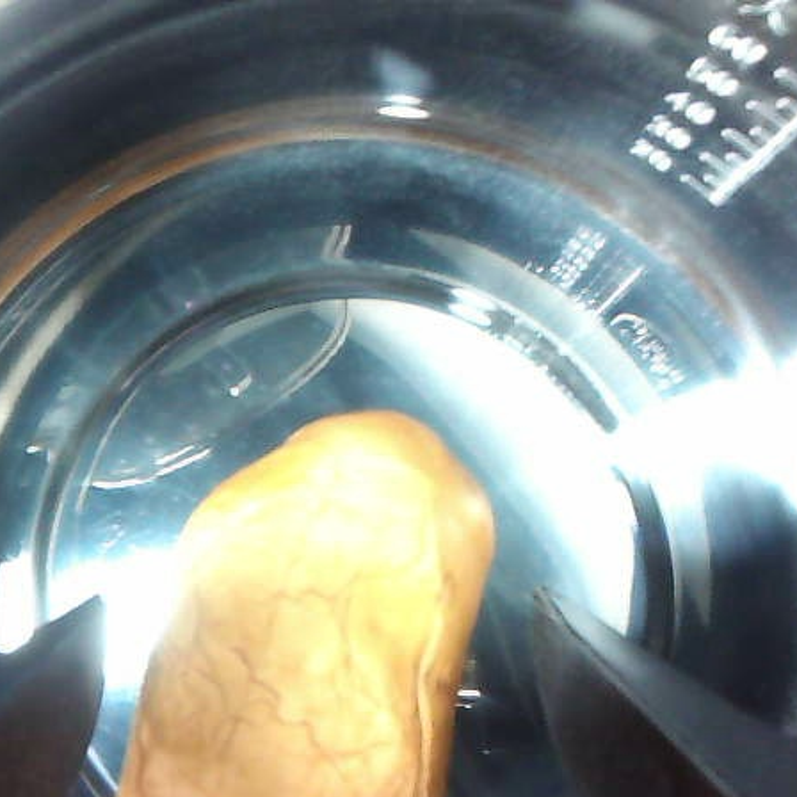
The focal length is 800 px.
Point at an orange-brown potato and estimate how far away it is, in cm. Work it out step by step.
Location: (292, 733)
Opposite edges: (174, 617), (460, 675)
Apparent size = √((460 - 174)² + (675 - 617)²) = 292 px
Actual size ≈ 4.1 cm
Depth = focal length · actual size / apparent size = 800 · 4.1 / 292 = 11.2 cm
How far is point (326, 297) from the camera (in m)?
0.184
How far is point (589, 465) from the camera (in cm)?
17.4
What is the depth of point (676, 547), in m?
0.167
